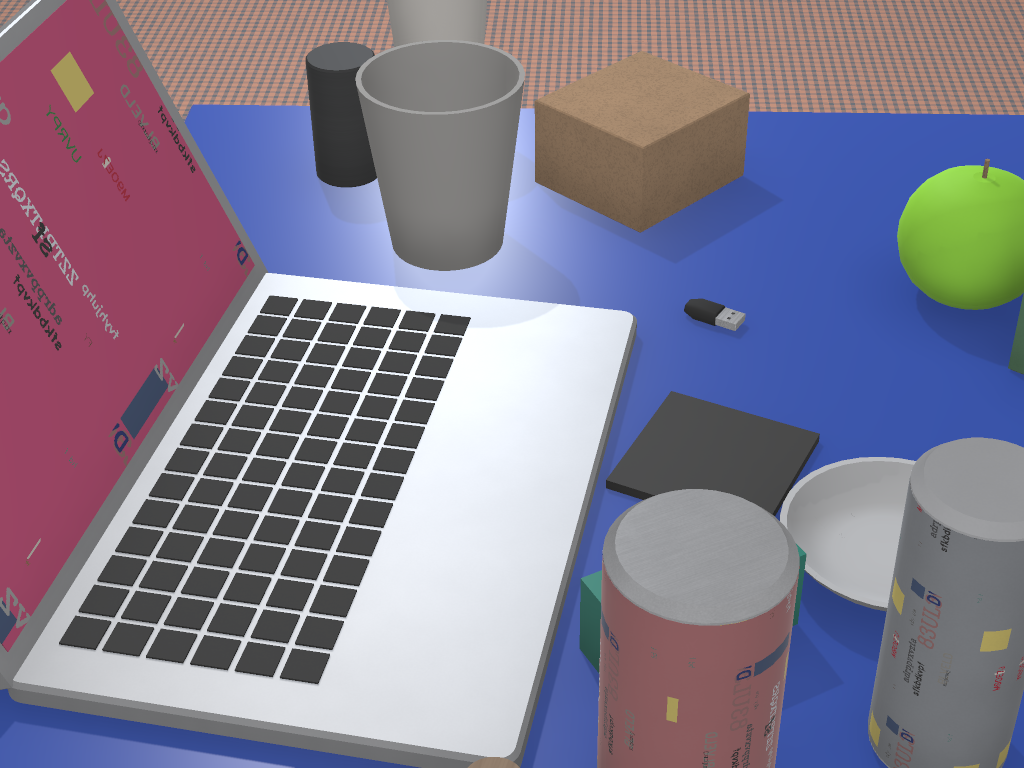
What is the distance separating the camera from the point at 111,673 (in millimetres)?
649

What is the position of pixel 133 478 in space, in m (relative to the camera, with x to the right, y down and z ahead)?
(-0.174, 0.044, 0.744)

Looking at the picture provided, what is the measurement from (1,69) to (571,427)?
1.005ft

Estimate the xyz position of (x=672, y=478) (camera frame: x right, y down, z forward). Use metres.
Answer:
(0.075, 0.044, 0.752)

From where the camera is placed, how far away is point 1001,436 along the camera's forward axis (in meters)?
0.782

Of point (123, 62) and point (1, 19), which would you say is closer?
point (123, 62)

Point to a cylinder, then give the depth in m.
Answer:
[339, 115], 0.956 m

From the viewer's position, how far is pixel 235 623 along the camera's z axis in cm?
66.9

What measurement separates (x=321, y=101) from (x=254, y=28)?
92.22 inches

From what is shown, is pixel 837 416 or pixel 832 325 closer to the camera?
pixel 837 416

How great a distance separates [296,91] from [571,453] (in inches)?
91.61

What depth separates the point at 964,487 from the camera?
0.546 meters

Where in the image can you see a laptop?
(264, 447)

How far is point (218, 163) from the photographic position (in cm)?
101.3

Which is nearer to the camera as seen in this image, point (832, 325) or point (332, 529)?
point (332, 529)

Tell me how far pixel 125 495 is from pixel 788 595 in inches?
13.29

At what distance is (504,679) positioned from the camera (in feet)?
2.109

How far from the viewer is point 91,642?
66.1cm

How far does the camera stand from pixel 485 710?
0.630m
